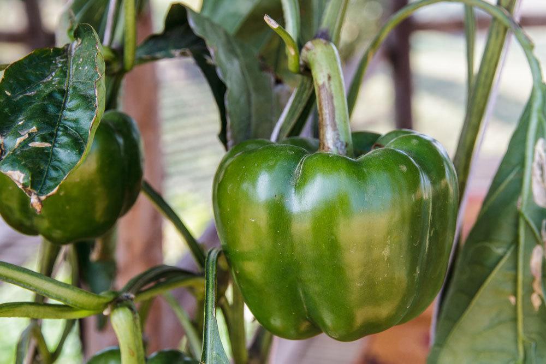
### Estimate the real-world distance between the ripening bell pepper at (337, 225) and the green leaf at (185, 46).
[a] 6.1 cm
[b] 11.7 cm
[c] 22.4 cm
[b] 11.7 cm

### Edge to edge, how wide is the ripening bell pepper at (337, 225)?
[a] 8.2 cm
[b] 13.8 cm
[c] 23.2 cm
[d] 4.9 cm
[a] 8.2 cm

### What's the grasp width for the thin green stem at (330, 96)?
1.0 cm

### What is the direct line distance between the thin green stem at (330, 96) and the damaged leaf at (239, 82)?
[a] 5.4 cm
[b] 9.0 cm
[a] 5.4 cm

